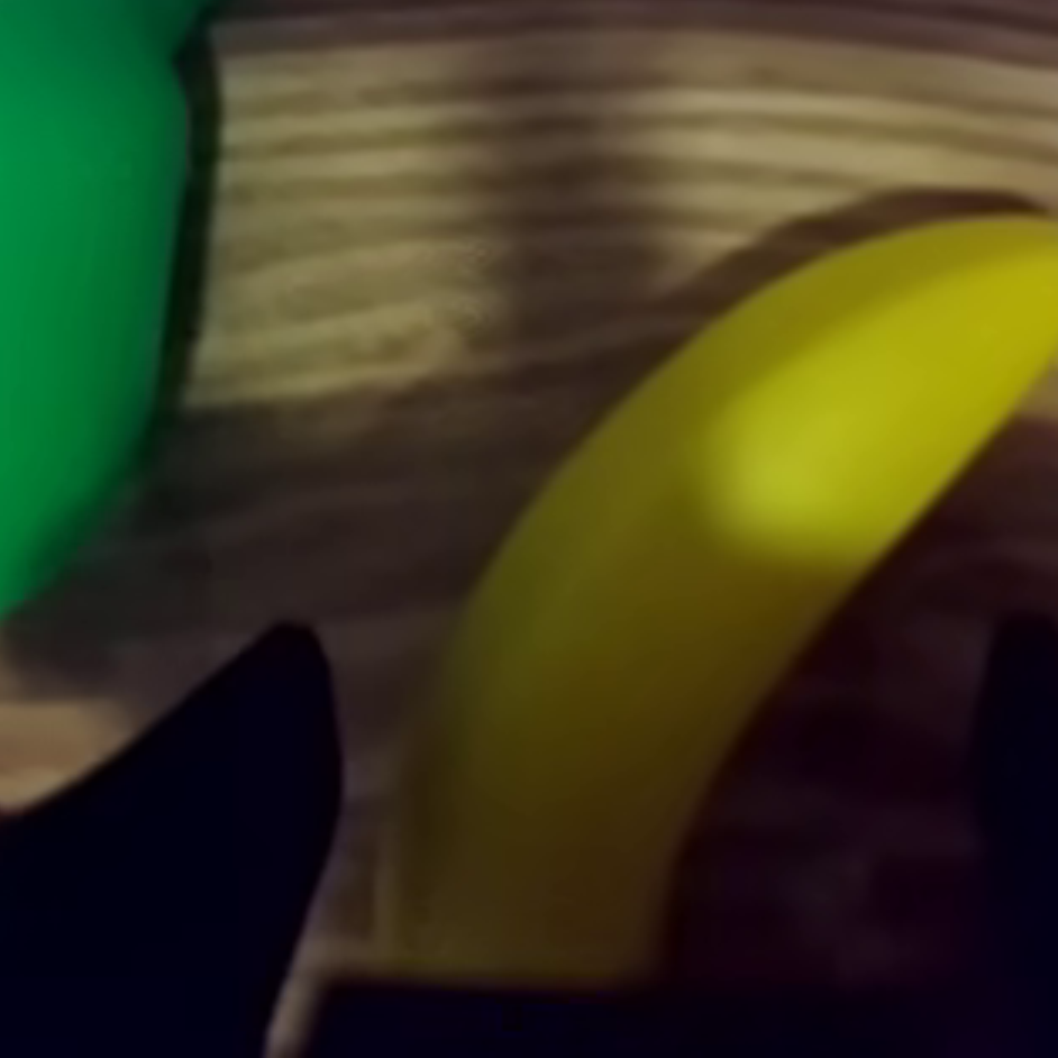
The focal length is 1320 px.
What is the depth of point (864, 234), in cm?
14.4
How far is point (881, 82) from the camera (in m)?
0.139
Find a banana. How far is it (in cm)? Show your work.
Pixel: (753, 534)
Opposite edges: (554, 477), (801, 647)
Apparent span = √((801 − 554)² + (647 − 477)²) = 300 px
Real span ≈ 2.8 cm
Distance = focal length × real span / apparent span = 1320 × 2.8 / 300 = 12.3 cm
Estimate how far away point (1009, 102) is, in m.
0.138
